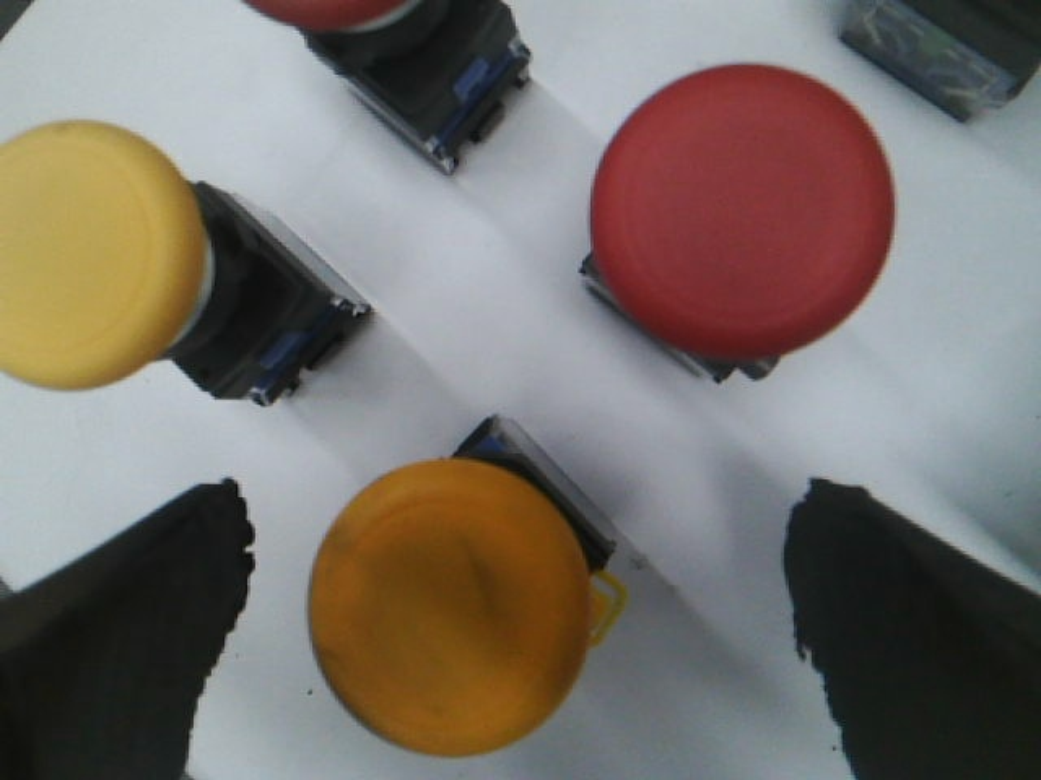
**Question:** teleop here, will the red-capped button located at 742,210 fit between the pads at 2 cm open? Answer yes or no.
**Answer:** No

